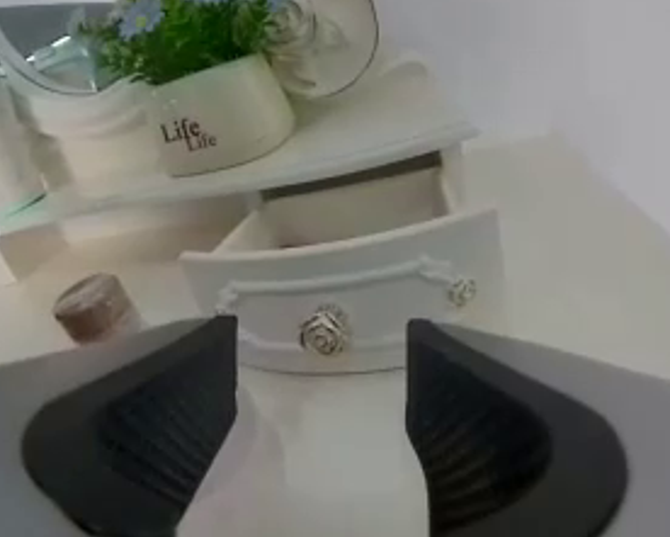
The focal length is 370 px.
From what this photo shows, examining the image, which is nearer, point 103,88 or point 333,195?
point 333,195

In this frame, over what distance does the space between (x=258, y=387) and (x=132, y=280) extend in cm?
22.0

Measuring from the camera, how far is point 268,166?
0.254 meters

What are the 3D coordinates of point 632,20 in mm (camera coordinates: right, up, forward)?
(312, 223, 257)

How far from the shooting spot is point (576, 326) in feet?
0.627

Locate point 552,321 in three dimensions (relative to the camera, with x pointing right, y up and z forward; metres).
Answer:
(0.121, -0.035, 0.199)

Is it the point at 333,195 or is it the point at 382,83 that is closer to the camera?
the point at 333,195

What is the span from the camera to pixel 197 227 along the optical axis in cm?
41.3

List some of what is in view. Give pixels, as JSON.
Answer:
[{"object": "round metal knob", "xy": [324, 331]}]

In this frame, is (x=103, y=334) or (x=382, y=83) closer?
(x=103, y=334)

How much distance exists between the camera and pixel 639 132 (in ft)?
1.078

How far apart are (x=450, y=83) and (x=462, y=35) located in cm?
4.8

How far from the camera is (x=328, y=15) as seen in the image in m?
0.271

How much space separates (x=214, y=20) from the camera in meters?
0.212

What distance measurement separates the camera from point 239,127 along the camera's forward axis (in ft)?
0.814

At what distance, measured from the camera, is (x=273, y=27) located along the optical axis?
235mm

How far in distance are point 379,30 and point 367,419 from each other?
0.989 feet

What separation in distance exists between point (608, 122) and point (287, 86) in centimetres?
34.4
